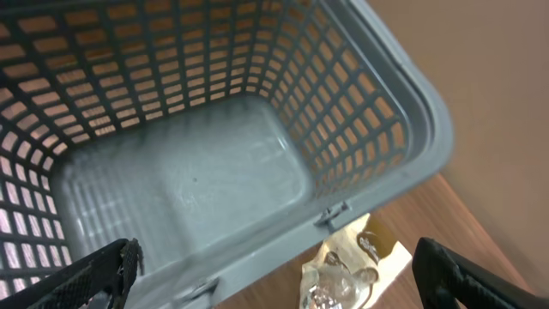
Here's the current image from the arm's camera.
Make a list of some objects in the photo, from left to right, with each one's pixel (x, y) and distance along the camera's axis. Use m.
gray plastic basket: [229, 139], 0.475 m
clear plastic snack bag: [352, 267], 0.438 m

